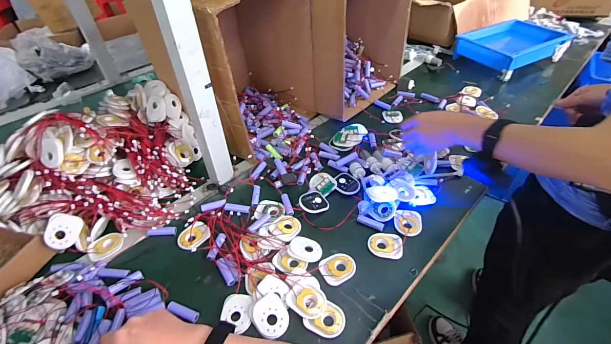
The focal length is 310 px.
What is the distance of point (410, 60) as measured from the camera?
1.06 m

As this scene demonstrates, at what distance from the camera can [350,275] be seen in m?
0.50

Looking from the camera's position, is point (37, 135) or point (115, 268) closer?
point (115, 268)

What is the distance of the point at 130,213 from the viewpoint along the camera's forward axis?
0.56 meters

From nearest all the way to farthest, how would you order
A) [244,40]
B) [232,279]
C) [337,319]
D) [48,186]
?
[337,319], [232,279], [48,186], [244,40]

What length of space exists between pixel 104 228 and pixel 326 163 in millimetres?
459

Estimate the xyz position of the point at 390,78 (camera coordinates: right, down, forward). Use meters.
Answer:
(0.256, -0.282, 0.921)

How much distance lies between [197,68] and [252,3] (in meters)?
0.37

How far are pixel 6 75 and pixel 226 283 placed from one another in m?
1.22

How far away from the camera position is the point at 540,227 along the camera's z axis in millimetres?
584

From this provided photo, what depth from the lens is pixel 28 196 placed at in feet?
1.82

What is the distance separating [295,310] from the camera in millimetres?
451

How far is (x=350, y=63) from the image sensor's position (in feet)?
2.92

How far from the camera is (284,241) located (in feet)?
1.78

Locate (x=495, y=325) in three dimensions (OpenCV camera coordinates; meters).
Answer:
(0.481, 0.389, 0.773)

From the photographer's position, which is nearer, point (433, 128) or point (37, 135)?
point (433, 128)

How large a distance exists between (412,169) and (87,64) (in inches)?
48.17

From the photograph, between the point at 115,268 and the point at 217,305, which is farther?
the point at 115,268

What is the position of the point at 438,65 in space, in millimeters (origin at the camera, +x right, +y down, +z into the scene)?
(442, -353, 1013)

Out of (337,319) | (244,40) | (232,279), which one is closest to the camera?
(337,319)

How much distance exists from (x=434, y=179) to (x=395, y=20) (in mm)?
478

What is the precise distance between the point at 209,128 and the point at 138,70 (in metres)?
0.73

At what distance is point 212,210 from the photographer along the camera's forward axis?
60.1 cm
